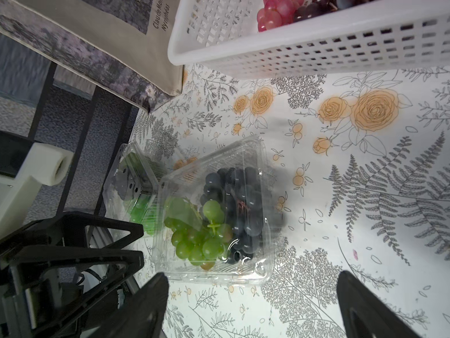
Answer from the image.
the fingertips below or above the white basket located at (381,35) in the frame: Below.
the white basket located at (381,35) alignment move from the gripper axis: 0.088 meters right, 0.108 meters up.
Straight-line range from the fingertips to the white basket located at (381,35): 0.167 meters.
